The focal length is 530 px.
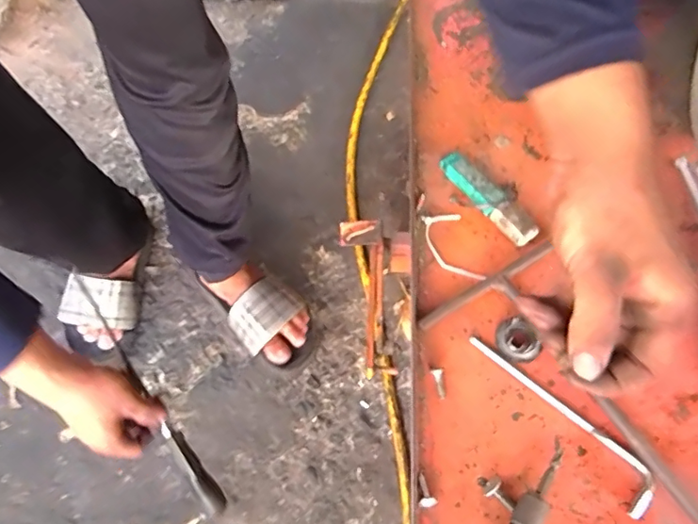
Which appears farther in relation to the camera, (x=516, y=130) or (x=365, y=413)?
(x=365, y=413)

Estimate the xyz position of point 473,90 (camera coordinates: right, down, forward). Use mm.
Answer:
(123, -169, 520)

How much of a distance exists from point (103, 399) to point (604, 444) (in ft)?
1.392

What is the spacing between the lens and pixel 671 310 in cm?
25.8

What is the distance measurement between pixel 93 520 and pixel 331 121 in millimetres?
772

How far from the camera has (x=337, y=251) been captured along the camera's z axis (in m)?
0.908

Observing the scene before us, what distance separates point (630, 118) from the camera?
0.256 m

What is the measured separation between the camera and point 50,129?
620 millimetres

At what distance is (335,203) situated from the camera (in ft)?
3.114

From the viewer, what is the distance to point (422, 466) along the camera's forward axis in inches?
14.05

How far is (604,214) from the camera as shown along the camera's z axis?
0.251 m

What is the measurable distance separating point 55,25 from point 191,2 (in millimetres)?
856

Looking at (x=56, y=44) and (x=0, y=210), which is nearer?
(x=0, y=210)

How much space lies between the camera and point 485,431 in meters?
0.370

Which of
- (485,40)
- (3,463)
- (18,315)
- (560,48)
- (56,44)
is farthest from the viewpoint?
(56,44)

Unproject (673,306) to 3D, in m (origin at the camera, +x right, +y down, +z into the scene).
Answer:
(0.159, 0.022, 0.258)

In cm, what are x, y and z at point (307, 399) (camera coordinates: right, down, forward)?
(-6.2, 20.5, 78.7)

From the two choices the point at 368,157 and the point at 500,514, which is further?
the point at 368,157

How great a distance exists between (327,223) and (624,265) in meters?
0.707

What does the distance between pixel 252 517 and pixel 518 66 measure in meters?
0.657

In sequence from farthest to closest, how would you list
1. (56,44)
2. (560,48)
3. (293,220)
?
1. (56,44)
2. (293,220)
3. (560,48)

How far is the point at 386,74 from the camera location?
1085 mm

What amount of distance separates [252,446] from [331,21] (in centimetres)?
90.6
